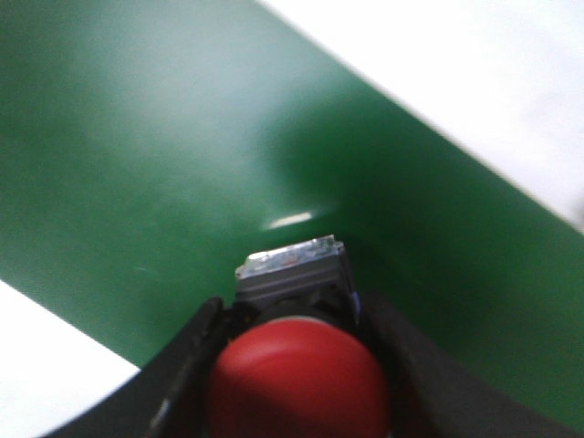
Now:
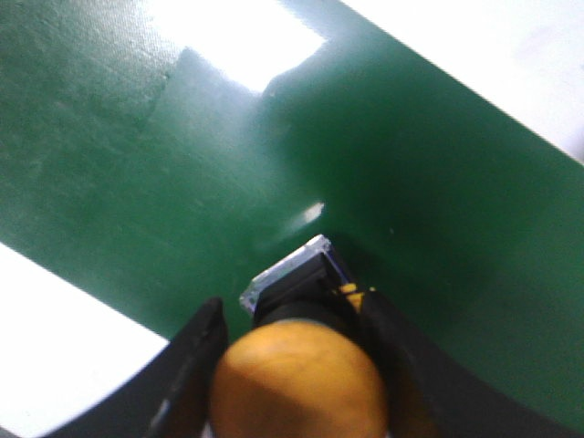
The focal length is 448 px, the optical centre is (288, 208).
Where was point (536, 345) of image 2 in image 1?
[549, 412]
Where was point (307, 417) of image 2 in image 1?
moved
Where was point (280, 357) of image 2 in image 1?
moved
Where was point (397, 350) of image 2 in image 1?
on the gripper
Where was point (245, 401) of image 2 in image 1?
moved
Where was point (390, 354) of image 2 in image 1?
on the gripper
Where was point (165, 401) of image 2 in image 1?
on the gripper
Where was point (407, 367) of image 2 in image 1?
on the gripper
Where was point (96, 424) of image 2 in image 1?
on the gripper
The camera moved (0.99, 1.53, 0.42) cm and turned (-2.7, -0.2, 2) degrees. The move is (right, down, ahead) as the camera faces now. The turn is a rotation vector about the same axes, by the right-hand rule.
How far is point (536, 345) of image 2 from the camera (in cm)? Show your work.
Same point in image 1: (549, 412)
Lens distortion: small
Corrected for the turn = (549, 412) rotated by (2.7, 0.2, -2) degrees = (552, 378)
Shift in y = 378 - 345 = 33 px
Pixels from centre = 378 - 208 = 170 px
Depth = (focal length × move down - pixels from centre × move ahead) / shift = (448 × 1.53 - 170 × 0.42) / 33 = (685.44 - 71.4) / 33 = 614.04 / 33 = 18.6 cm
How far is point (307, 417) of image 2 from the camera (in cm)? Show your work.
Same point in image 1: it moved, so can't triangulate
Depth by eye ≈ 8.0 cm
